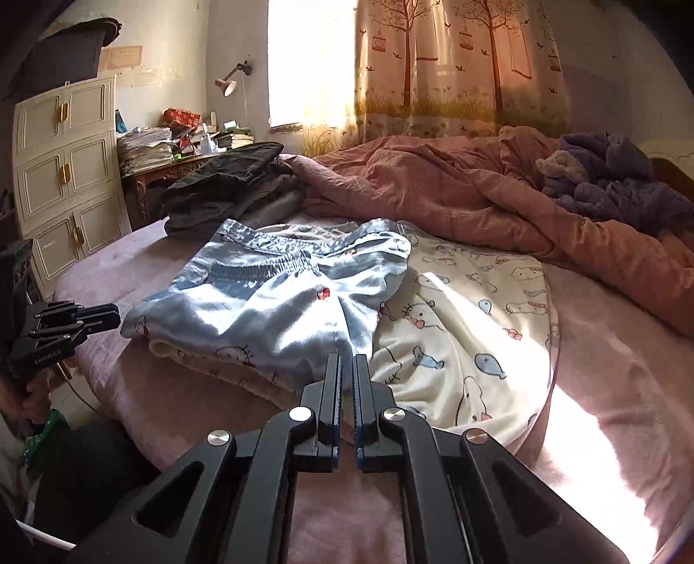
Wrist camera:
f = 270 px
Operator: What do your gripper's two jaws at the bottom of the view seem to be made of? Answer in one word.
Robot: Metal
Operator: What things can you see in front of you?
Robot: I can see a bed with shiny blue clothing, a cream printed cloth, dark clothing, a pink blanket and a purple bundle on it, plus a cream cabinet, a cluttered desk, a wall lamp, a curtained window and another gripper at the left.
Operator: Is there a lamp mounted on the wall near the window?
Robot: Yes, a small lamp is mounted on the wall to the left of the window.
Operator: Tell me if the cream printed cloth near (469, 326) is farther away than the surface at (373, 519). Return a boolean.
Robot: True
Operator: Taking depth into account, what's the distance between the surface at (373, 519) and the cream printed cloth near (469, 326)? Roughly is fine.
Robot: 18 cm
